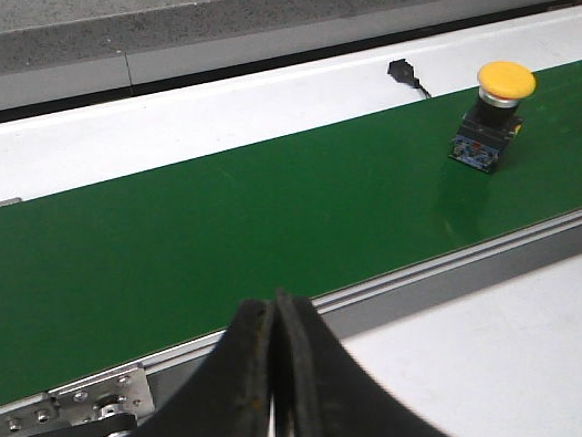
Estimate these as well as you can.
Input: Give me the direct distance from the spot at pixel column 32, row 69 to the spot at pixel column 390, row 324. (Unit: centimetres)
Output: 40.2 cm
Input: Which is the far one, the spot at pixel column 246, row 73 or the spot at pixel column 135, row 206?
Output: the spot at pixel column 246, row 73
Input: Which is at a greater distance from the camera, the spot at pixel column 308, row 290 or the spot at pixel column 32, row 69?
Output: the spot at pixel column 32, row 69
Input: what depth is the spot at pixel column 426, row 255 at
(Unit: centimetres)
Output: 37.0 cm
